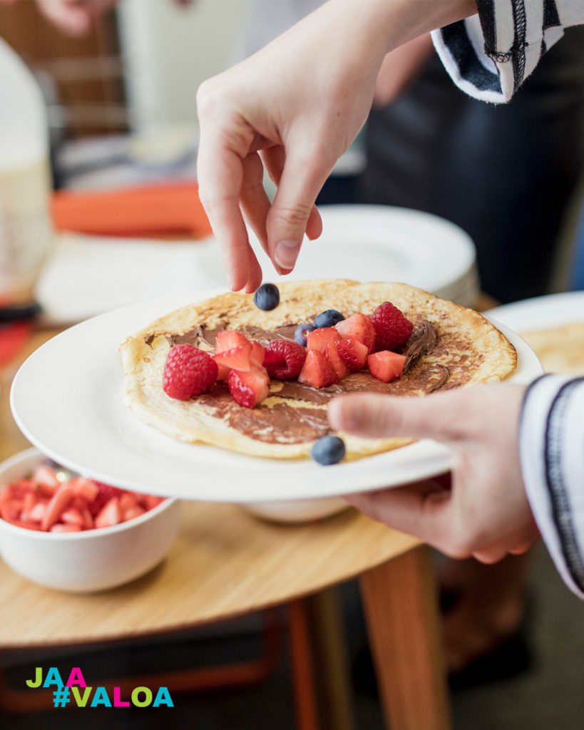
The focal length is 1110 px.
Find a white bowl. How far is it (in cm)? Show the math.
Pixel: (298, 510)
Edge pixels: (248, 511), (348, 506)
Span in the image = sqrt((348 - 248)^2 + (511 - 506)^2) = 100 px
Real span: about 5.9 cm
Distance = focal length * real span / span in the image = 1110 * 5.9 / 100 = 65.5 cm
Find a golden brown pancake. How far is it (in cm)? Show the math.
Pixel: (295, 402)
Edge pixels: (125, 388), (508, 341)
Span in the image = sqrt((508 - 125)^2 + (388 - 341)^2) = 386 px
Real span: about 20.0 cm
Distance = focal length * real span / span in the image = 1110 * 20.0 / 386 = 57.5 cm
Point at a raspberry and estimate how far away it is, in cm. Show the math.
Pixel: (187, 371)
Edge pixels: (167, 395), (205, 352)
Span in the image = sqrt((205 - 167)^2 + (395 - 352)^2) = 57 px
Real span: about 2.9 cm
Distance = focal length * real span / span in the image = 1110 * 2.9 / 57 = 56.5 cm
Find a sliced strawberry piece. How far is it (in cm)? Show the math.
Pixel: (57, 506)
Edge pixels: (43, 529), (68, 485)
Span in the image = sqrt((68 - 43)^2 + (529 - 485)^2) = 51 px
Real span: about 2.9 cm
Distance = focal length * real span / span in the image = 1110 * 2.9 / 51 = 63.1 cm
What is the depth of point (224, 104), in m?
0.523
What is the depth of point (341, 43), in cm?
51.8
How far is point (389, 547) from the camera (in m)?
0.649
